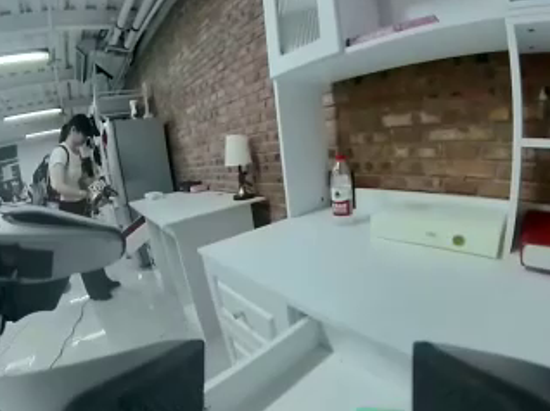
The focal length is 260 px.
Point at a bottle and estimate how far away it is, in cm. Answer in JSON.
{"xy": [341, 185], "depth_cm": 78.5}
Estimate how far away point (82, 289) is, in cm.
209.5
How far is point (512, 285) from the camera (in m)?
0.393
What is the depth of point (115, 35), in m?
2.191
